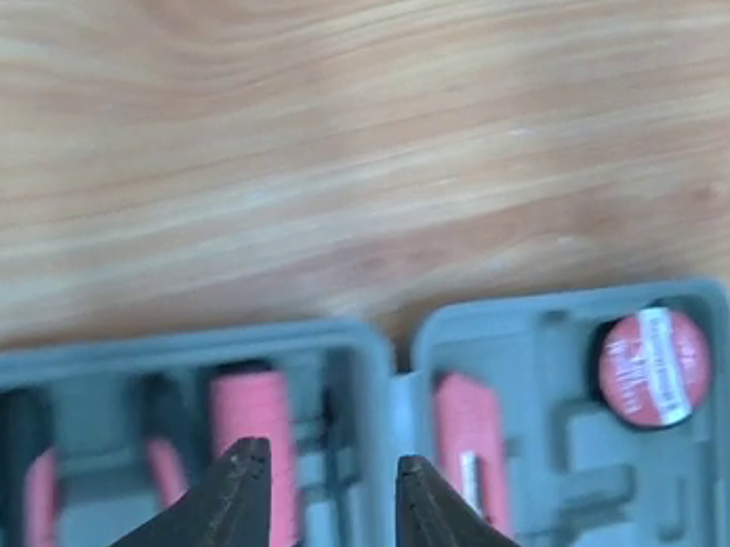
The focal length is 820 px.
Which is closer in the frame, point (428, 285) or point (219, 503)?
point (219, 503)

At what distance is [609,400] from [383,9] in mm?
148

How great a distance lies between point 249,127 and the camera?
255mm

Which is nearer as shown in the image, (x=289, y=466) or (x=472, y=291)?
(x=289, y=466)

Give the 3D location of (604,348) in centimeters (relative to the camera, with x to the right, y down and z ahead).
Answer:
(8.1, 2.5, 27.9)

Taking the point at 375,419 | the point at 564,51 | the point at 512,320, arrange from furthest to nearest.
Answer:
the point at 564,51 → the point at 512,320 → the point at 375,419

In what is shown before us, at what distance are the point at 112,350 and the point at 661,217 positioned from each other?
20.1 cm

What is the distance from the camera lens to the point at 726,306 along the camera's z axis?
0.953ft

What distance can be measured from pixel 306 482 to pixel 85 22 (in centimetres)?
14.7

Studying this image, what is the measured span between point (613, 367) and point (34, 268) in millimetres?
186

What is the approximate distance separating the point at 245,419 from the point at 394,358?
0.06m

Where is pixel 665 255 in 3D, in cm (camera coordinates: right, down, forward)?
(11.0, -0.6, 30.8)

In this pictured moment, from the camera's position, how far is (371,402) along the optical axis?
243 mm

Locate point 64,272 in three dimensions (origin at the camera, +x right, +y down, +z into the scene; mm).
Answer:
(-86, 0, 234)

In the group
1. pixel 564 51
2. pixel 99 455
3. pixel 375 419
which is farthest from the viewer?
pixel 564 51

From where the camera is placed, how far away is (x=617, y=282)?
0.30 m

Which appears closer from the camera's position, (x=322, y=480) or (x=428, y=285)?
(x=322, y=480)

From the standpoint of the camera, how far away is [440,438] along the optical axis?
25.7 cm

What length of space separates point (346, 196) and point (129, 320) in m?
0.08

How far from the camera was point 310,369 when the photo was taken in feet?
0.79

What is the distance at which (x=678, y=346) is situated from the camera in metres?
0.28

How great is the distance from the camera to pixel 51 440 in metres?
0.22

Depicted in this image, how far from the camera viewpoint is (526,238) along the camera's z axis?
0.944 ft
